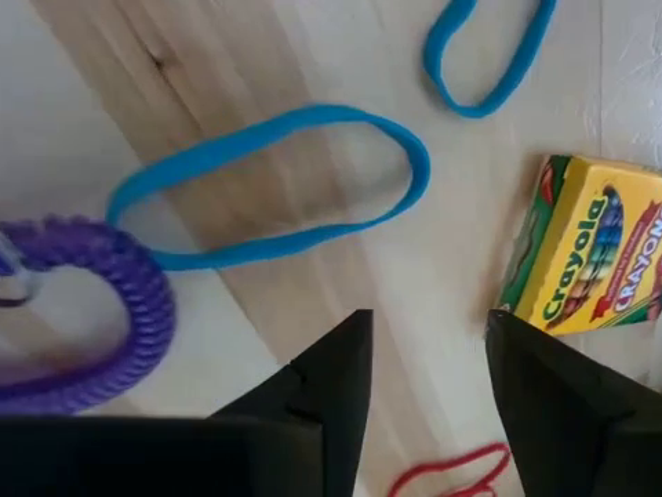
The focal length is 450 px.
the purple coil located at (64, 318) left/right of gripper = left
